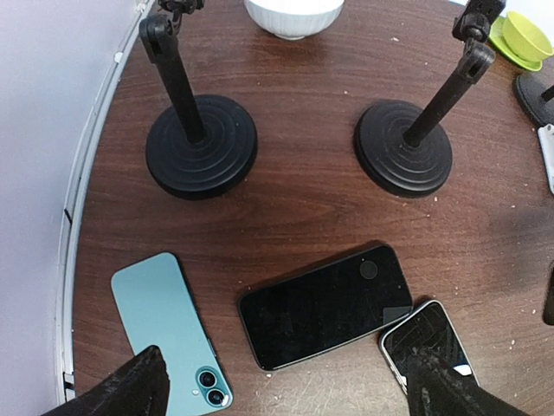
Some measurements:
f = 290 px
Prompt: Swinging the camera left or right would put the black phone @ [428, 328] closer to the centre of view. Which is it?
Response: right

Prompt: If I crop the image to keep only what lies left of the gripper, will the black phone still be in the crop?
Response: no

